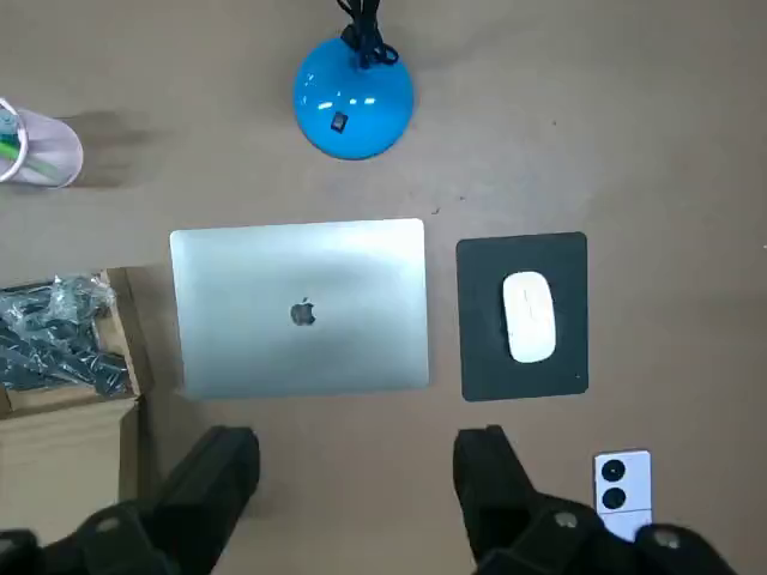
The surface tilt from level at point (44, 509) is 21°.
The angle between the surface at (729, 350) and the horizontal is 0°.
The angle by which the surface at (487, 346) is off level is 1°.
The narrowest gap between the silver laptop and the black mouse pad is 4 centimeters.
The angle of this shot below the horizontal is 83°.
